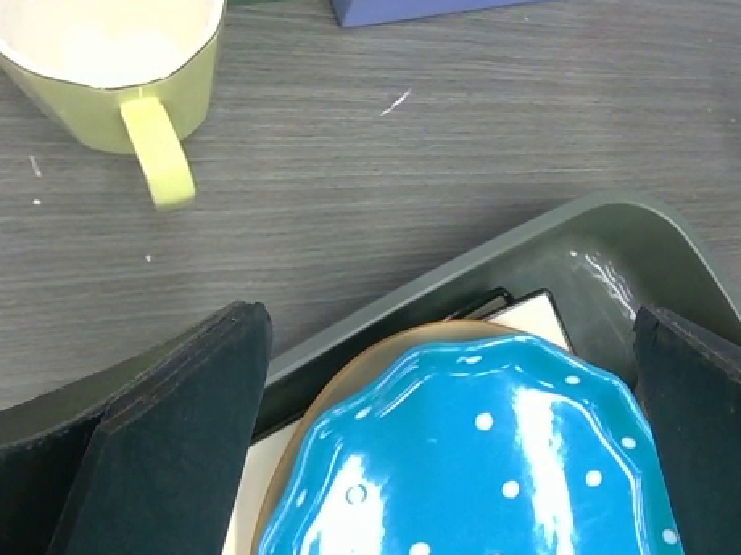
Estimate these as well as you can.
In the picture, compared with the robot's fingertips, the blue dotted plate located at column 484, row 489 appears lower.
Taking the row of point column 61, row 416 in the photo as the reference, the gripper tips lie above it.
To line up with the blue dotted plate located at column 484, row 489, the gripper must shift right.
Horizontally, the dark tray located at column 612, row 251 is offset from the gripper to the right.
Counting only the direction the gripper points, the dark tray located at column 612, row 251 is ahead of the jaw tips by 0.161 meters.
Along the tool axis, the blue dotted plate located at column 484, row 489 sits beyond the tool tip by 0.013 meters.
